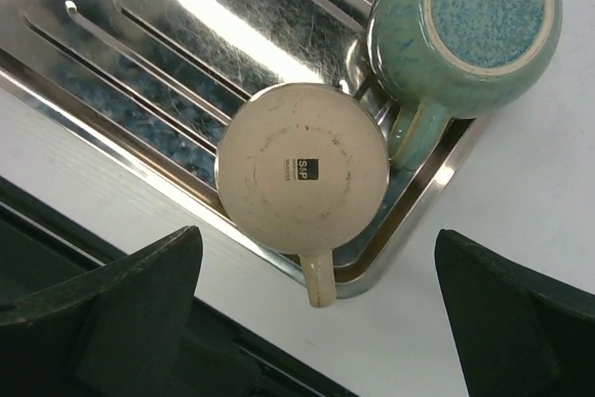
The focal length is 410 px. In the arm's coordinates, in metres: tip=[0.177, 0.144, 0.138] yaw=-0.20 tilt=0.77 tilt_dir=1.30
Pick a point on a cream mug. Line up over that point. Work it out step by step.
Cream mug: at (302, 172)
Going straight down, the gripper lands at: (313, 211)
Error right in the image ≈ -0.005 m
Error up in the image ≈ 0.019 m
Image right, in the arm's axes = (cos(yaw), sin(yaw)) = (cos(-0.20), sin(-0.20)) = (0.980, -0.199)
Image up, in the arm's axes = (-sin(yaw), cos(yaw)) = (0.199, 0.980)
Move = error right * image right + error up * image up = -0.005 * (0.980, -0.199) + 0.019 * (0.199, 0.980) = (-0.001, 0.020) m
New position = tip + move = (0.177, 0.144) + (-0.001, 0.020) = (0.176, 0.164) m
Length of the move = sqrt((-0.001)^2 + 0.020^2) = 0.02002 m
Lined up already (within 0.02 m)? 0.02002 >= 0.02, so no
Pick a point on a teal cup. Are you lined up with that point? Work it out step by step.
Teal cup: at (464, 29)
Going straight down, the gripper lands at: (313, 211)
Error right in the image ≈ 0.076 m
Error up in the image ≈ 0.092 m
Image right, in the arm's axes = (cos(yaw), sin(yaw)) = (cos(-0.20), sin(-0.20)) = (0.980, -0.199)
Image up, in the arm's axes = (-sin(yaw), cos(yaw)) = (0.199, 0.980)
Move = error right * image right + error up * image up = 0.076 * (0.980, -0.199) + 0.092 * (0.199, 0.980) = (0.093, 0.075) m
New position = tip + move = (0.177, 0.144) + (0.093, 0.075) = (0.270, 0.219) m
Length of the move = sqrt(0.093^2 + 0.075^2) = 0.119 m
Lined up (within 0.02 m)? 0.119 >= 0.02, so no
